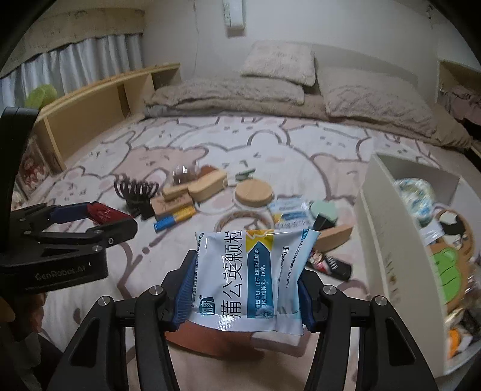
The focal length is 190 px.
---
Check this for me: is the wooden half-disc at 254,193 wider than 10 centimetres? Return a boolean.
False
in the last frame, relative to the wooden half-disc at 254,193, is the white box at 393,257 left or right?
Right
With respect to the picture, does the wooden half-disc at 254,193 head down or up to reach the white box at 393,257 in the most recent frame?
Down
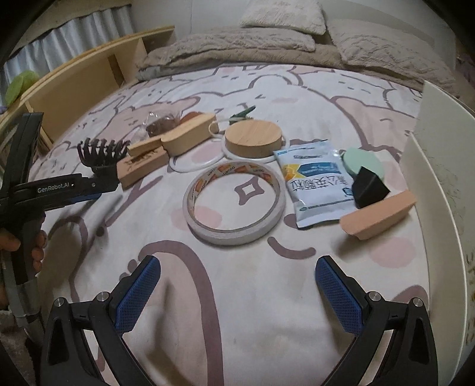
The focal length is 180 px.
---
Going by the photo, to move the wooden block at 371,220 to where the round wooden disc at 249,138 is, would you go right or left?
Left
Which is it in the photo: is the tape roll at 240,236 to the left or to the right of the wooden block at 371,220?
Left
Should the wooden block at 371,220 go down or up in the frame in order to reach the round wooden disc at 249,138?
Up
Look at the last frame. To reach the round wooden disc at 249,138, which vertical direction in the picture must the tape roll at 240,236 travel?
Up
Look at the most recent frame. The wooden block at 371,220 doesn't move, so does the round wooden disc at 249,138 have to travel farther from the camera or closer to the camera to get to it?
Closer
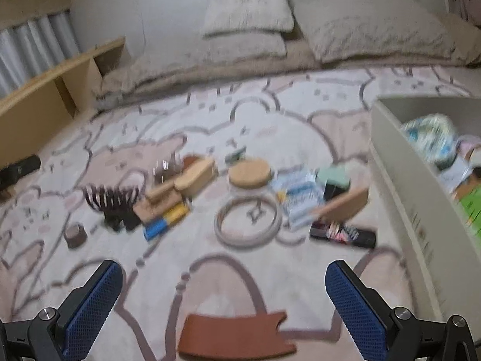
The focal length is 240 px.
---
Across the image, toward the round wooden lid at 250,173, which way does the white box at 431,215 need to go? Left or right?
Left
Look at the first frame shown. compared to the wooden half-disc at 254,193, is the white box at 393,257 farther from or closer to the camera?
Closer
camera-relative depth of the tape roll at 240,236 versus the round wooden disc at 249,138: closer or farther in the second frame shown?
Closer
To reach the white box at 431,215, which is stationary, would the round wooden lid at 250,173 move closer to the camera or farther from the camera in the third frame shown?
Closer
